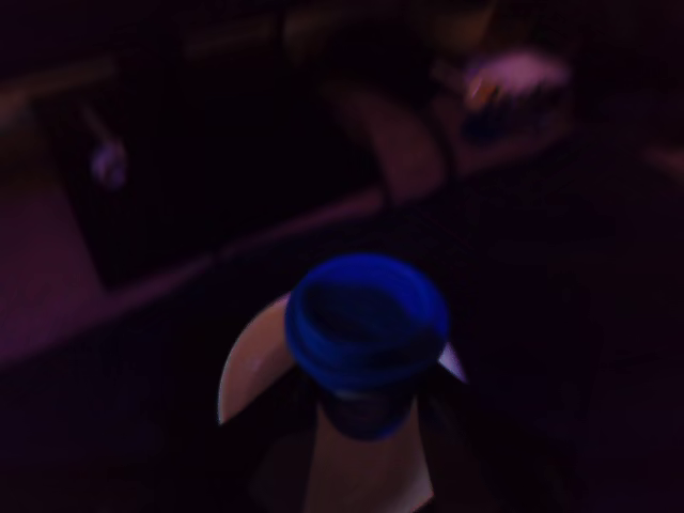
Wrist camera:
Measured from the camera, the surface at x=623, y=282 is 0.284 m away.
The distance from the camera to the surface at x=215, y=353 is 0.240 m.
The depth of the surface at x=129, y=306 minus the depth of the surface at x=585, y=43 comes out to -0.161 m.
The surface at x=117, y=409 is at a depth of 0.221 m.
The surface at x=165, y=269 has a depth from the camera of 0.265 m.
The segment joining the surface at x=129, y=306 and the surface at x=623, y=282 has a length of 0.277 m.
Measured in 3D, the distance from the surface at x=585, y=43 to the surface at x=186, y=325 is 0.395 m.
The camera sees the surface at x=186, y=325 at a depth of 0.247 m.
